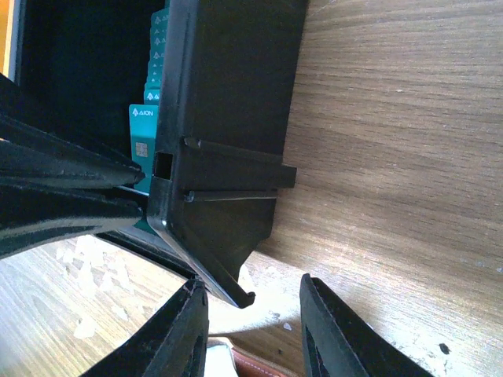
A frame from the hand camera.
Input: In the gripper's frame, what is the left/right and up/down move toward the teal credit card @ <142, 115>, in centimetres? Answer in JSON. Use signs: + is right and up.
Output: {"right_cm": -6.4, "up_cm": 3.2}
Input: Estimate how much forward motion is left before the fingertips draw level with the teal credit card @ <142, 115>. [centimetres] Answer in JSON.
Output: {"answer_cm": 10.8}
